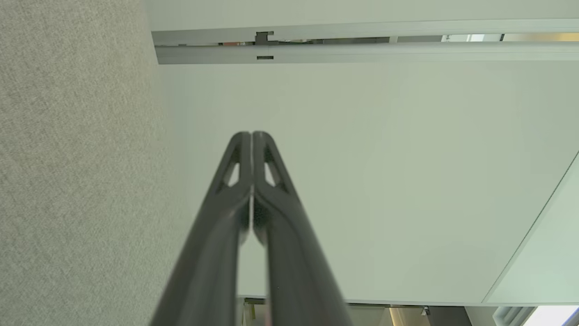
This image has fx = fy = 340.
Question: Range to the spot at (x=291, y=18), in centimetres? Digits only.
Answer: 63.0

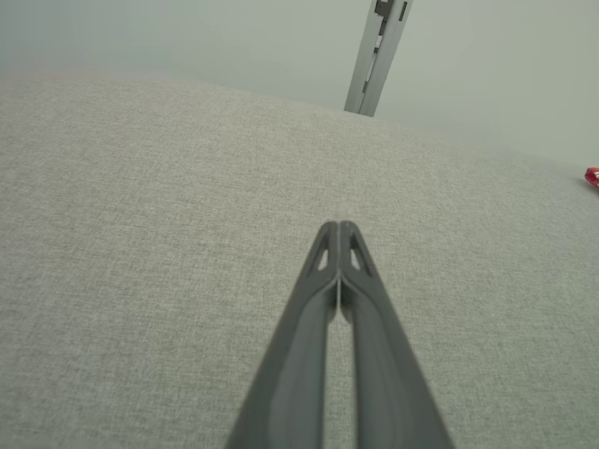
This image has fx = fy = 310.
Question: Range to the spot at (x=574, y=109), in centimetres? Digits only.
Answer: 68.5

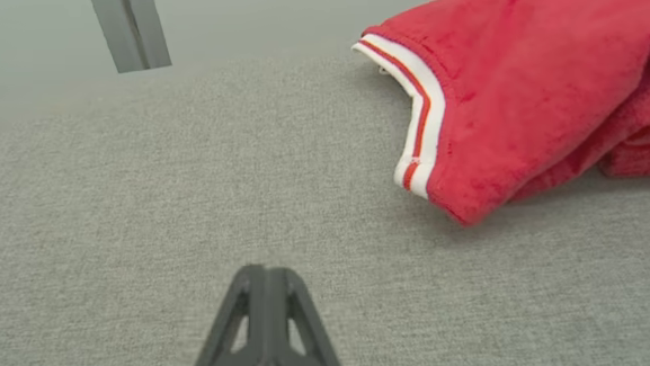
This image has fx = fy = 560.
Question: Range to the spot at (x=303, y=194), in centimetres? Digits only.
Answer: 25.5

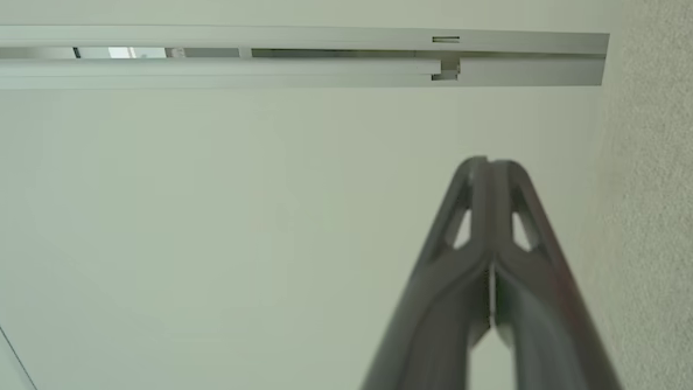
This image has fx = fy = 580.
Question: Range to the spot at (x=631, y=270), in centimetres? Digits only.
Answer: 32.4

